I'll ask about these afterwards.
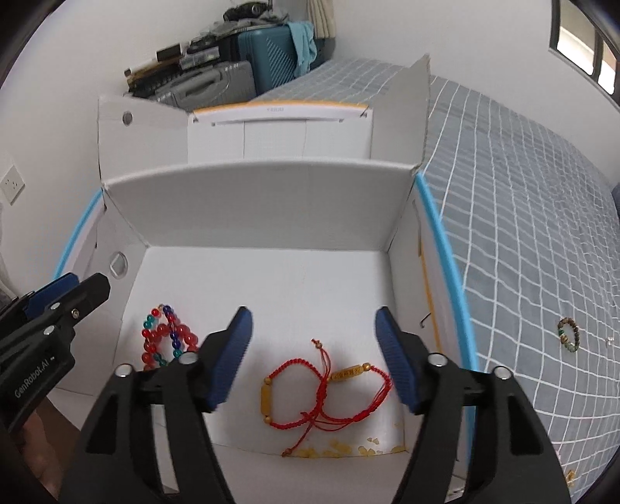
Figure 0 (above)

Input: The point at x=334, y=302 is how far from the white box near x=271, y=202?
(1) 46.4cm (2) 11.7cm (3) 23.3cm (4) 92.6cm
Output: (2) 11.7cm
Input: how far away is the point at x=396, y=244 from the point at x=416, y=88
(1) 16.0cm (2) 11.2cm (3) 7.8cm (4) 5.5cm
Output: (1) 16.0cm
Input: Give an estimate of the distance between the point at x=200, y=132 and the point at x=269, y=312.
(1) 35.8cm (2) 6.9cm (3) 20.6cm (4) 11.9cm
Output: (1) 35.8cm
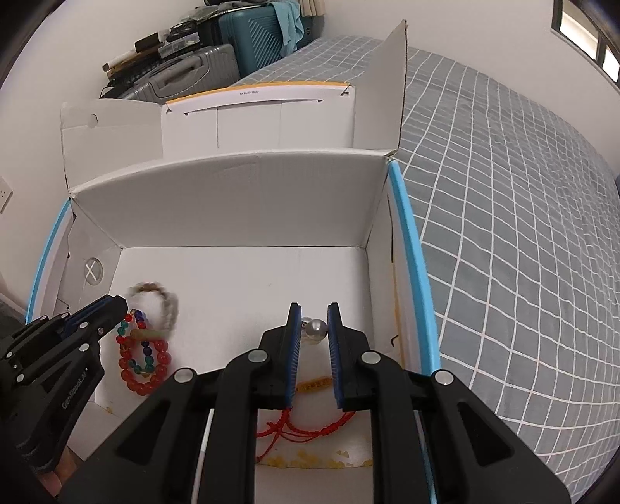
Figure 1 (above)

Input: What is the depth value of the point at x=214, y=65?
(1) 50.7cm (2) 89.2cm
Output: (1) 50.7cm
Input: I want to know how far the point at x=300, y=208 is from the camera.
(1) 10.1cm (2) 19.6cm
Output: (2) 19.6cm
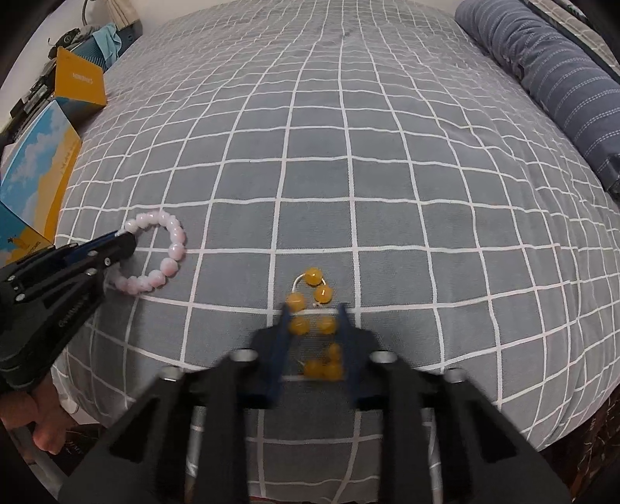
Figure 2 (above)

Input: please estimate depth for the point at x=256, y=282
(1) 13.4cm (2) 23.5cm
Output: (1) 13.4cm
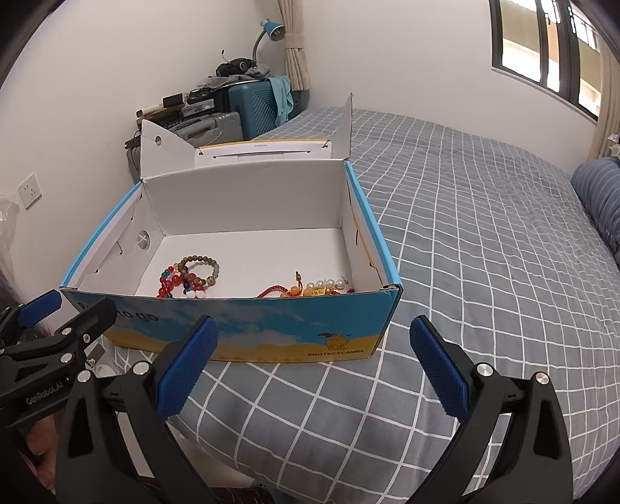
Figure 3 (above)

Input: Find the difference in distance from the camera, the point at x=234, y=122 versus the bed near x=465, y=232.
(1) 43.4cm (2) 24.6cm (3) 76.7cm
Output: (1) 43.4cm
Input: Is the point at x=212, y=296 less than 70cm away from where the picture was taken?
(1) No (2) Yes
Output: (2) Yes
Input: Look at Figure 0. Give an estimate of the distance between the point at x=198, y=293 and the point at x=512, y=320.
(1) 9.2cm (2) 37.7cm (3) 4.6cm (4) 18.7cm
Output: (2) 37.7cm
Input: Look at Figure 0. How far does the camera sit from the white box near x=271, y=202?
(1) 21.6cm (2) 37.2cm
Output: (1) 21.6cm
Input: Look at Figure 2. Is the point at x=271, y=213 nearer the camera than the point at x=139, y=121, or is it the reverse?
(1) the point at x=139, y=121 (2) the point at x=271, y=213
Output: (2) the point at x=271, y=213
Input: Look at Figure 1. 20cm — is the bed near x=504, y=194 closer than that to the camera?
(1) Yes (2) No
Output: (2) No
